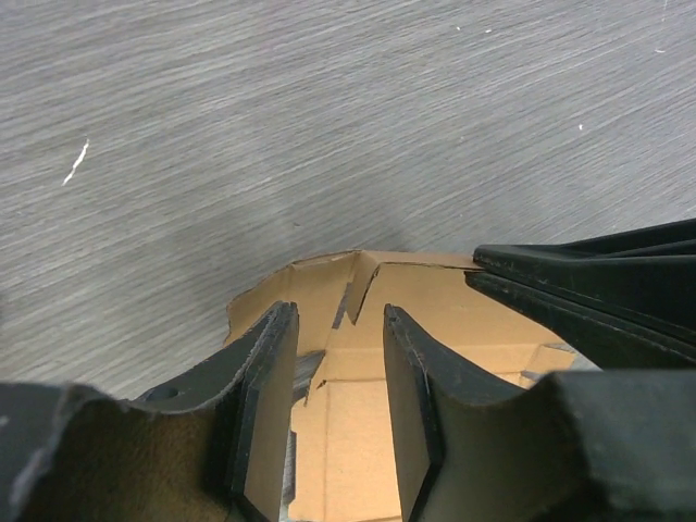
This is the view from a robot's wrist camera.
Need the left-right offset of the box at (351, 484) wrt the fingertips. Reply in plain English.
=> Maybe 5 millimetres to the right.
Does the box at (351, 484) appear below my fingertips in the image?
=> Yes.
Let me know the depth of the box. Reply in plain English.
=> Maybe 241 millimetres.
